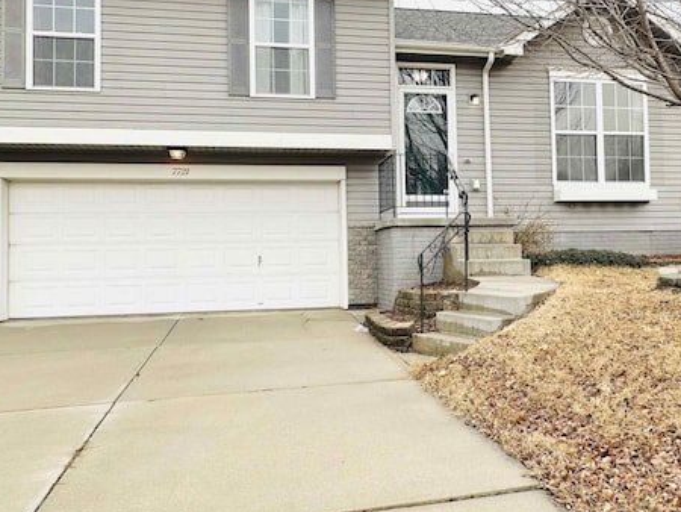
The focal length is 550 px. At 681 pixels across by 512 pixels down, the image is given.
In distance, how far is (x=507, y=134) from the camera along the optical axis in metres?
9.43

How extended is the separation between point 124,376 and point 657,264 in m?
7.40

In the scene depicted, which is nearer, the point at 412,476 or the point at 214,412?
the point at 412,476

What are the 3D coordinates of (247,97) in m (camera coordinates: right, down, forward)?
(-1.39, -2.41, 8.38)

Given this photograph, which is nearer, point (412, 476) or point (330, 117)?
point (412, 476)

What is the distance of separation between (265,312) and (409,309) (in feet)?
8.90

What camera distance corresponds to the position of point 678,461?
275cm

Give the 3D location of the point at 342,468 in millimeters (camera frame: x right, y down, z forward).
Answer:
(25, 1242, 3301)

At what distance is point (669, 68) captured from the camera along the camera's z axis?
5028 mm

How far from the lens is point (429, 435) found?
3767mm

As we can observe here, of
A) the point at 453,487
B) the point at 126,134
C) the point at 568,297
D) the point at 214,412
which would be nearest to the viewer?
the point at 453,487

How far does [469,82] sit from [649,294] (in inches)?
211

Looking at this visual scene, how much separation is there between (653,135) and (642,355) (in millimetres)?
7291

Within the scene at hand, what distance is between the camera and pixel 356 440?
3.74m

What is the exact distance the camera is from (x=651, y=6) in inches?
198

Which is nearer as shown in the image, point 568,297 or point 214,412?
point 214,412

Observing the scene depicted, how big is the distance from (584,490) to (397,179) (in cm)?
705

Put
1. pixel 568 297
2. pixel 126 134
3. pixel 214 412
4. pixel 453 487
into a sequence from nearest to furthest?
pixel 453 487, pixel 214 412, pixel 568 297, pixel 126 134

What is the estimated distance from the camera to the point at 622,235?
9.55m

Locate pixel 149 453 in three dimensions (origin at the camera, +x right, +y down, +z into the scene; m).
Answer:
(-1.20, 1.25, 3.72)

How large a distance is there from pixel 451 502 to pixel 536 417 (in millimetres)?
1185

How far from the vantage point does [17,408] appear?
483 cm

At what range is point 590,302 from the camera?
18.1 ft
